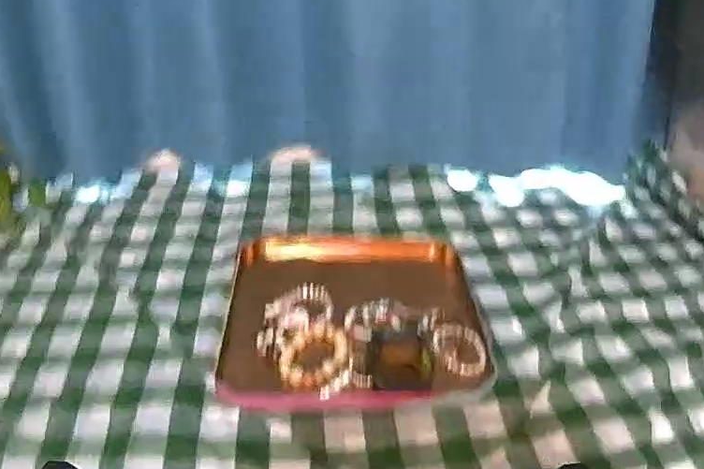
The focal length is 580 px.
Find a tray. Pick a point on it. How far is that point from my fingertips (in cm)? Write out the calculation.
Where the fingertips would meet: at (311, 451), depth ≈ 13.1 cm
Tray: at (422, 273), depth ≈ 64.7 cm
Ahead = object depth − fingertip depth = 64.7 − 13.1 = 51.6 cm
Right of the fingertips ≈ 12.6 cm
Down from the fingertips ≈ -6.6 cm
Total distance = √(ahead² + right² + down²) = √(51.6² + 12.6² + (-6.6)²) = 53.5 cm
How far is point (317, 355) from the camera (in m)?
0.535
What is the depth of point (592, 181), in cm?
83.0
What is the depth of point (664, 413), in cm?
45.6
